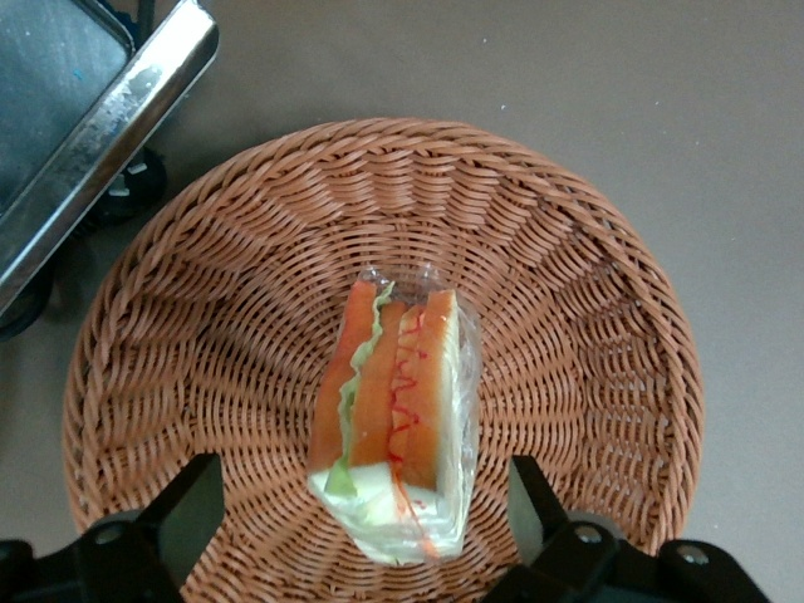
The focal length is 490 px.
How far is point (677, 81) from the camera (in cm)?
27.1
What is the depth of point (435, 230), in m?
0.26
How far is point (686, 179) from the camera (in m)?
0.28
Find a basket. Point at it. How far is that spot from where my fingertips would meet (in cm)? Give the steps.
Where the fingertips would meet: pixel (369, 464), depth ≈ 16.3 cm
Basket: pixel (202, 327), depth ≈ 25.0 cm
Forward = object depth - fingertip depth = 25.0 - 16.3 = 8.7 cm
Right of the fingertips ≈ -9.2 cm
Down from the fingertips ≈ -4.3 cm
Straight-line distance = sqrt(forward^2 + right^2 + down^2) = sqrt(8.7^2 + (-9.2)^2 + (-4.3)^2) = 13.4 cm
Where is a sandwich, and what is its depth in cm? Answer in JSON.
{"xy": [396, 416], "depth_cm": 15.8}
